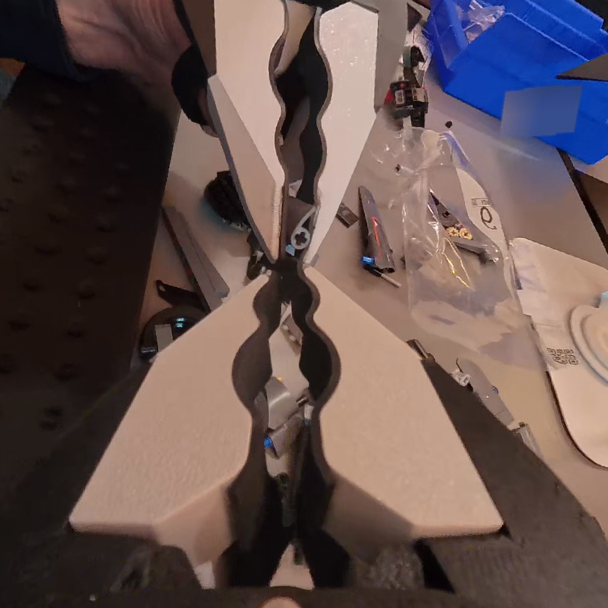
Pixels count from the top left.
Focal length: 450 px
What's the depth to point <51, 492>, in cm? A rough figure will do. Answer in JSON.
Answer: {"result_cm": 7}
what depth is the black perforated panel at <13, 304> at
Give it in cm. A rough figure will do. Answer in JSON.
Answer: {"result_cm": 20}
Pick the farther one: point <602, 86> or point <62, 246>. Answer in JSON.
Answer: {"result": "point <602, 86>"}
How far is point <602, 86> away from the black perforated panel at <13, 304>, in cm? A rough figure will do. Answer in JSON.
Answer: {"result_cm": 65}
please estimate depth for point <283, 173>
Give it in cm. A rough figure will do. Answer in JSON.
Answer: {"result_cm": 15}
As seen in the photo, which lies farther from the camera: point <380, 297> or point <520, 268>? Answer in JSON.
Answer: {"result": "point <520, 268>"}
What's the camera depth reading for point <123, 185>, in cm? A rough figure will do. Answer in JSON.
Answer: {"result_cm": 26}
